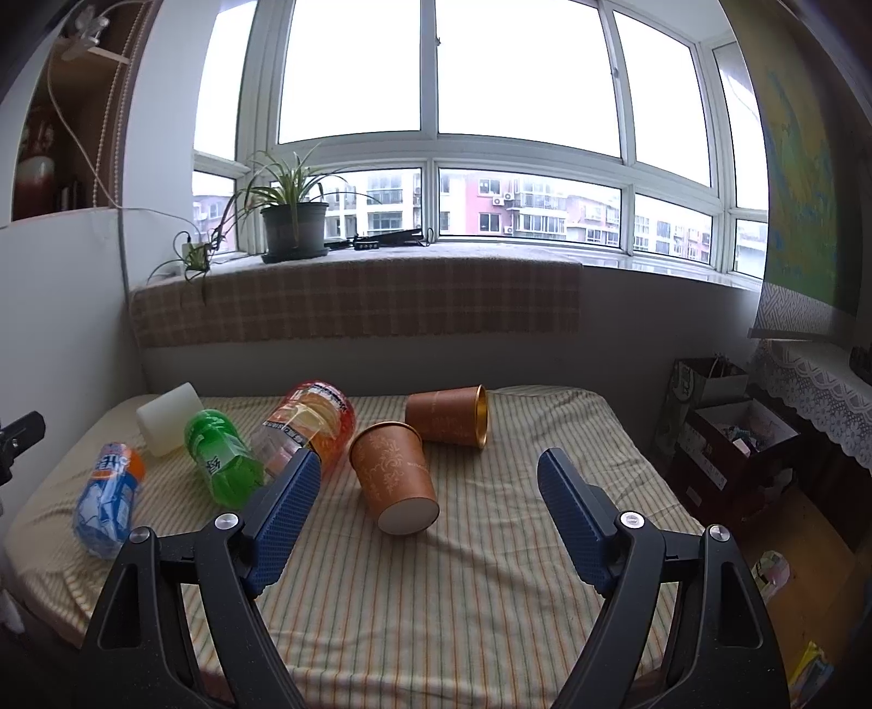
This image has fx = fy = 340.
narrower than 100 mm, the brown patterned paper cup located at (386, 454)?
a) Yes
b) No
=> a
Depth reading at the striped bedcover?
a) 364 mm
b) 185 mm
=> b
